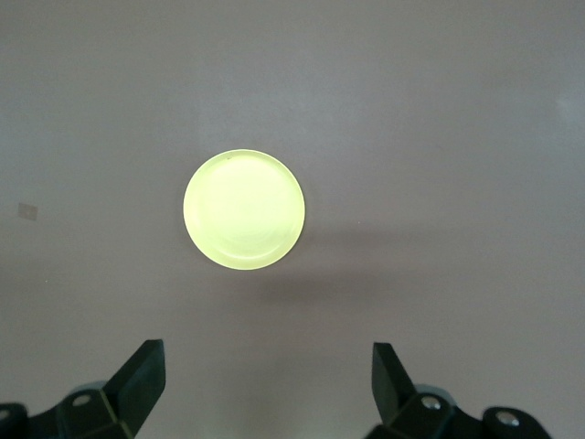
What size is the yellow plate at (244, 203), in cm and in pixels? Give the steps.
Actual size ≈ 18.5 cm
Edge pixels: (244, 150), (244, 269)
Size in the image = 269 − 150 = 119 px
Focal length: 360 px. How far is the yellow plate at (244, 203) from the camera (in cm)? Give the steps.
Depth = focal length × actual size / size in the image = 360 × 18.5 / 119 = 56.0 cm
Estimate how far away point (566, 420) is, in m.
0.599
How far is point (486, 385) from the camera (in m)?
0.593
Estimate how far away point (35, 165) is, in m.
0.551
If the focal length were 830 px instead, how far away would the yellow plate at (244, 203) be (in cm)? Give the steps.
Depth = focal length × actual size / size in the image = 830 × 18.5 / 119 = 129.0 cm
